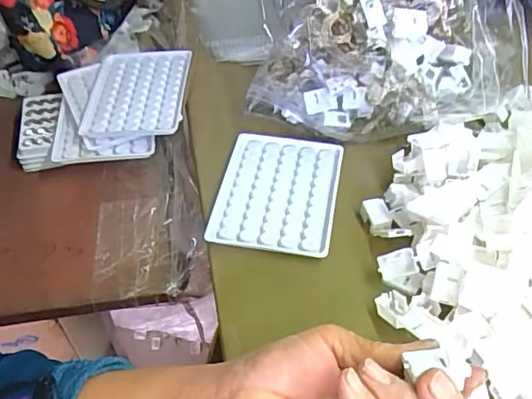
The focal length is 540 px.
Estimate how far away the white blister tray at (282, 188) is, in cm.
44.6
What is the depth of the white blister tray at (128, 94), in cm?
54.0
